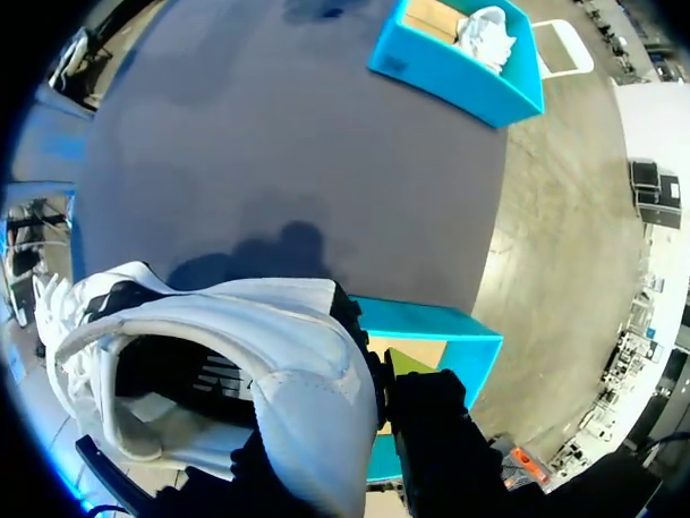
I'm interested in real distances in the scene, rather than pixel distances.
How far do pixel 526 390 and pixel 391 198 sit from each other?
2.806 m

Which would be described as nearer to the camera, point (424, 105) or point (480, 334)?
point (480, 334)

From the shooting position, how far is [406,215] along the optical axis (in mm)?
392

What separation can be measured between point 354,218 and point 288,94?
0.802 feet

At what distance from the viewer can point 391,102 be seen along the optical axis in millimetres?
350

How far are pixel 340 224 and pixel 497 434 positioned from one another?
126.33 inches

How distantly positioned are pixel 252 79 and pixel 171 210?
0.261 m

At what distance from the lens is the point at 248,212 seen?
0.351 metres

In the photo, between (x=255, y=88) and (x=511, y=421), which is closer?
(x=255, y=88)

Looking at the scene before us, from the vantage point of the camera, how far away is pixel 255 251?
1.193ft

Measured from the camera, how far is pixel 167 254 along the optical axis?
1.105 ft

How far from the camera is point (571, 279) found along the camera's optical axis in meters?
1.584

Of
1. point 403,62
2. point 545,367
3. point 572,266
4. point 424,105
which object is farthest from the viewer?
point 545,367

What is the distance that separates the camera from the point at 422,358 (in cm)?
44.3

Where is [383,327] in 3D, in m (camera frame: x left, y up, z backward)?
(-0.046, -0.084, -0.283)

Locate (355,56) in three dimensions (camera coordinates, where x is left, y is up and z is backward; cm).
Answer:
(-0.7, 37.4, -32.2)

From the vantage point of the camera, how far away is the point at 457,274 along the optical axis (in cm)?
42.7

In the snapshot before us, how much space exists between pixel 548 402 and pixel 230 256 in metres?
4.119

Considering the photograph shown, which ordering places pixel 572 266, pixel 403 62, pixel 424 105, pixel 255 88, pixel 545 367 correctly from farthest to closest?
1. pixel 545 367
2. pixel 572 266
3. pixel 424 105
4. pixel 255 88
5. pixel 403 62

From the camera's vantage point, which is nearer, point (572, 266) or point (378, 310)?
point (378, 310)

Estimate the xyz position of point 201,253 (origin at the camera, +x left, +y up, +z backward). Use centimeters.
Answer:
(24.2, 1.0, -34.9)

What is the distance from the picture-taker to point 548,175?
133.5 centimetres

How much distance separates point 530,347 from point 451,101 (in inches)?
89.54
